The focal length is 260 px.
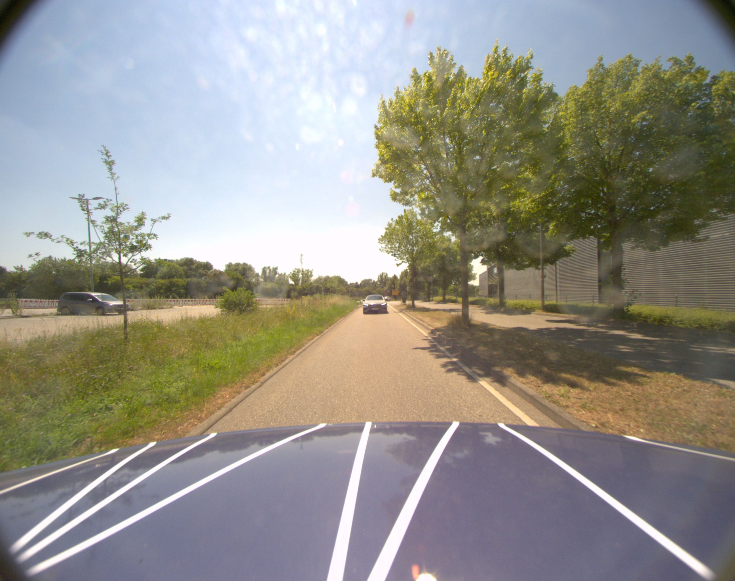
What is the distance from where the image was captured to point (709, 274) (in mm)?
16194

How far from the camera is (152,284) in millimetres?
72439

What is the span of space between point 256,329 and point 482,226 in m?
15.7

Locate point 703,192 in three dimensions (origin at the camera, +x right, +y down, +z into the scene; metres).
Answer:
(9.46, -2.85, 7.30)

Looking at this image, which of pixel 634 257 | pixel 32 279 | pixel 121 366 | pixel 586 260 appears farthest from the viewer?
pixel 32 279

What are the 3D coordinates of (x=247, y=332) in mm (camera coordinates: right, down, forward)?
(-4496, 1437, 9559)

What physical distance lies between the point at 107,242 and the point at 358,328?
874 cm

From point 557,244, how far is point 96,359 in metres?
20.3

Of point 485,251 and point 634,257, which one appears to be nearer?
point 485,251

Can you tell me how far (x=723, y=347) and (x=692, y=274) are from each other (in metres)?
17.5

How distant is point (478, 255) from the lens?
22.4 meters

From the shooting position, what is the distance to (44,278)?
125ft

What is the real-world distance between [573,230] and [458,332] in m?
8.85

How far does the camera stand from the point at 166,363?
5.25 m

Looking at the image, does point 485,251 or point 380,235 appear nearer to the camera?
point 485,251

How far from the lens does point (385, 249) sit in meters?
23.6

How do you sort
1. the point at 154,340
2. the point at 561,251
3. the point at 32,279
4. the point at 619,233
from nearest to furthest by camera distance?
the point at 154,340 → the point at 619,233 → the point at 561,251 → the point at 32,279

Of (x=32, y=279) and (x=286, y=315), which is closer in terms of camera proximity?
(x=286, y=315)

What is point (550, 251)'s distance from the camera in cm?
1719

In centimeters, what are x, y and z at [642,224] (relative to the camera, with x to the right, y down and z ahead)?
(1012, -253, 954)

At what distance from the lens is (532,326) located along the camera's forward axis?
397 inches

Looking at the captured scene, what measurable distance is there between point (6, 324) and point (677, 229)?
33.1 meters

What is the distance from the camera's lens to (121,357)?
5.34 metres
